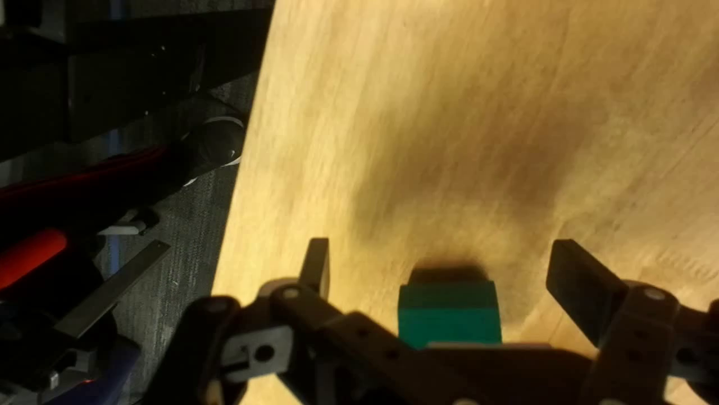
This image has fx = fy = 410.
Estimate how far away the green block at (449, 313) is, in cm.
15.2
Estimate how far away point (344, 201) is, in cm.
17.2
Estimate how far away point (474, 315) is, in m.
0.153
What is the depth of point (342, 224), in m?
0.177
